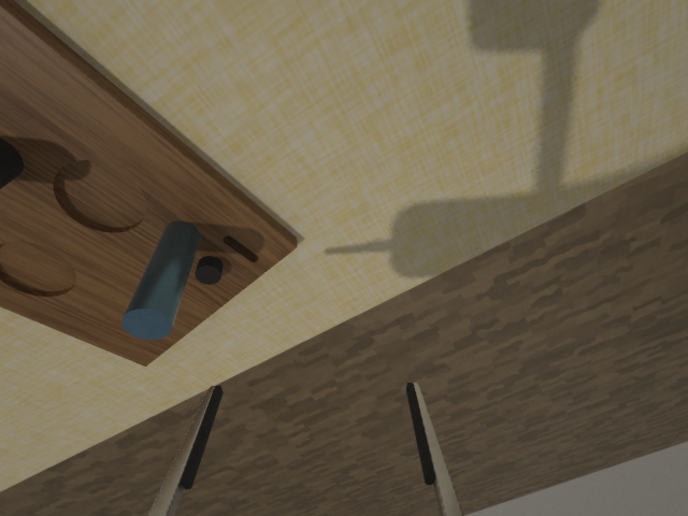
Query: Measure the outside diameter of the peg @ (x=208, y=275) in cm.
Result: 1.4
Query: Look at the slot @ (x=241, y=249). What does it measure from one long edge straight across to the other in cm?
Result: 0.6
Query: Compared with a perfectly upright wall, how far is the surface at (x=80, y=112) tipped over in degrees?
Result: 90
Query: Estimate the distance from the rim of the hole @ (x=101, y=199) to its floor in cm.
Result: 0.5
